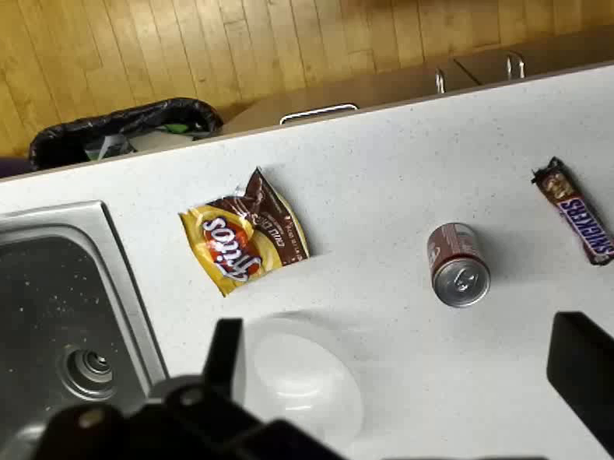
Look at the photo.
The physical width of the packet at 245,236 comes out to 12.4 cm.
The picture puts the packet at 245,236 at a depth of 65.5 cm.
